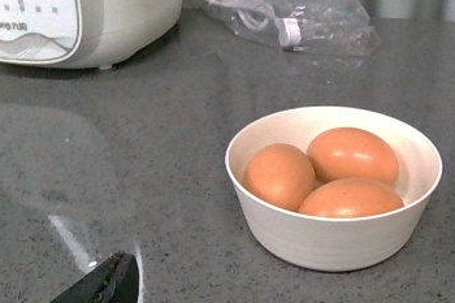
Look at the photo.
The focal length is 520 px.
Is the cream bowl @ (x=334, y=233) within 0.045 metres of the gripper's line of approach? Yes or no?
No.
Going 0.06 metres along the direction the fingers point: short of the cream bowl @ (x=334, y=233) still? Yes or no?
Yes.
